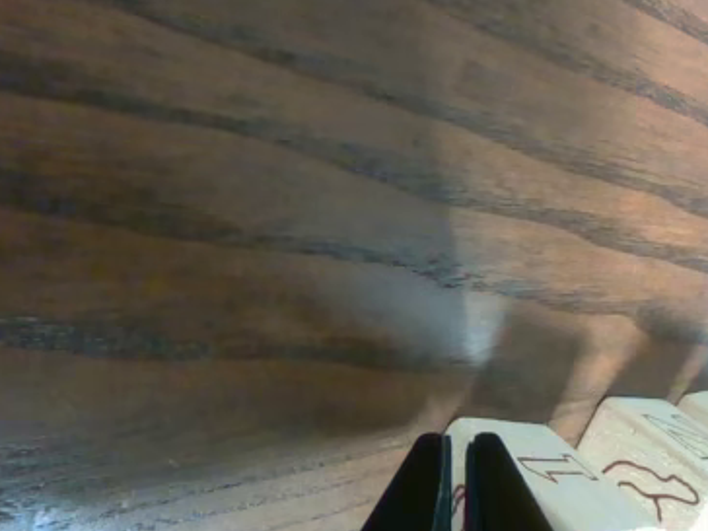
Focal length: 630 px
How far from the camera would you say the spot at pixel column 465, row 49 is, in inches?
3.1 inches
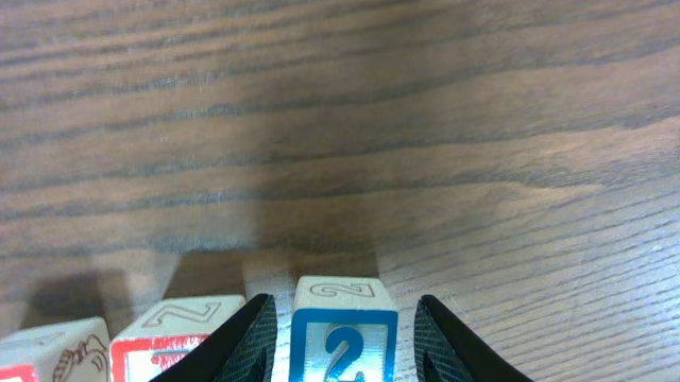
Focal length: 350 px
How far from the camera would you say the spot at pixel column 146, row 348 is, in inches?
3.6 inches
